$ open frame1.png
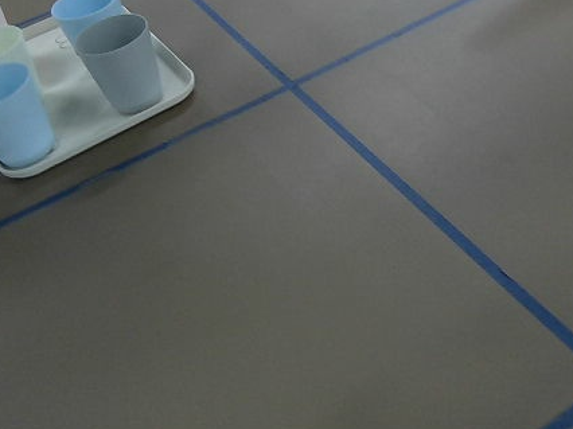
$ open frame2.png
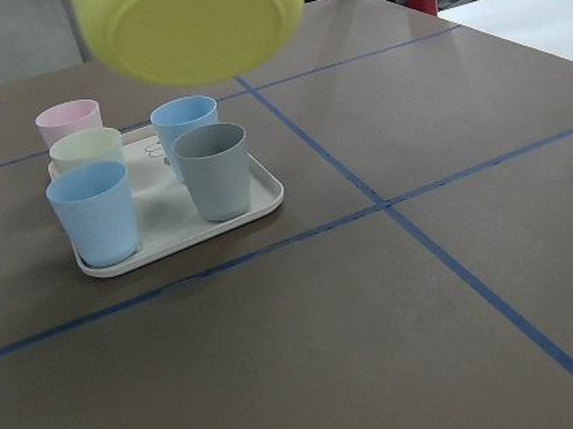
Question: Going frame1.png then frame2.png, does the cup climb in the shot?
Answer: No.

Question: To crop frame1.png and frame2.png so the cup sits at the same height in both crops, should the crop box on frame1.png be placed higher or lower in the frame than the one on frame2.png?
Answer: Higher.

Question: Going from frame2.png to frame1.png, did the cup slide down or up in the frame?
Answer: Up.

